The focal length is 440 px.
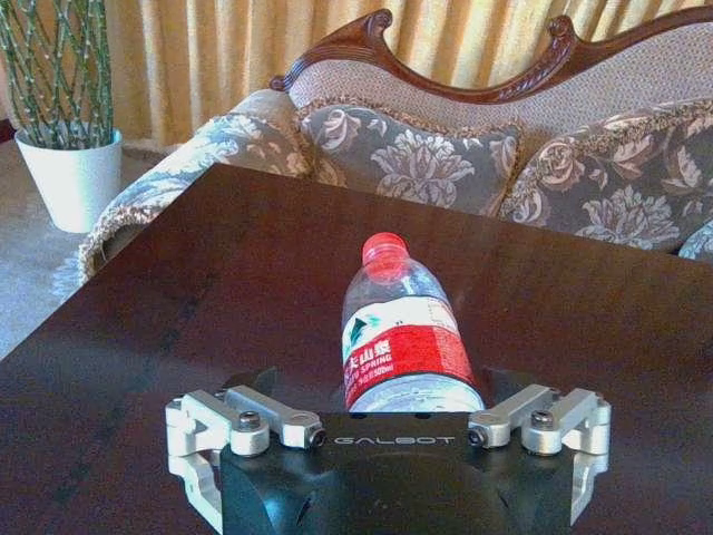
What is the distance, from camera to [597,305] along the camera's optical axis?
1.216 feet

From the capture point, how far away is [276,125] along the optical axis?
1.260 metres

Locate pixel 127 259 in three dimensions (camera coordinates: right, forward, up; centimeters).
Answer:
(-17.3, 32.8, 1.0)

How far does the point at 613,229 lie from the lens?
4.333 ft

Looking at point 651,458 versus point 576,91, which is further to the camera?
point 576,91

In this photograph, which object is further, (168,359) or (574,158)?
(574,158)

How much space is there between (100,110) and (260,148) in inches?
32.89

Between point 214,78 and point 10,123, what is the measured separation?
3.590ft

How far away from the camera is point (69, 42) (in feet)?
4.833

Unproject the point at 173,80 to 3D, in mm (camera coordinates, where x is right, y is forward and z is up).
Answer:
(-877, 2065, 910)

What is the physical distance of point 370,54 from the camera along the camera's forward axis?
143.8cm

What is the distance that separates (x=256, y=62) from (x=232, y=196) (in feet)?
6.092

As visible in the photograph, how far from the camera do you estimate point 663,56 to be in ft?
4.422

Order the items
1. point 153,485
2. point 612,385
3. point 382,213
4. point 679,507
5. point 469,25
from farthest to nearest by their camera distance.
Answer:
point 469,25
point 382,213
point 612,385
point 679,507
point 153,485

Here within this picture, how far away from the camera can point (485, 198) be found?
1.382 m

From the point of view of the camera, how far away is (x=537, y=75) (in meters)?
1.449

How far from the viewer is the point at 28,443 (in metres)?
0.209

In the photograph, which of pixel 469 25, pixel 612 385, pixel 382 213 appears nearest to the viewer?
pixel 612 385

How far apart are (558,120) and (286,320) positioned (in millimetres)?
1445

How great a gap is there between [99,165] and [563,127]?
5.305 ft

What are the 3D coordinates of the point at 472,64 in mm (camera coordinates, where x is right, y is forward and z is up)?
(506, 1926, 921)

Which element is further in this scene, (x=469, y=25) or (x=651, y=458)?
(x=469, y=25)

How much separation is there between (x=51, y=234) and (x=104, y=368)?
1.738 meters
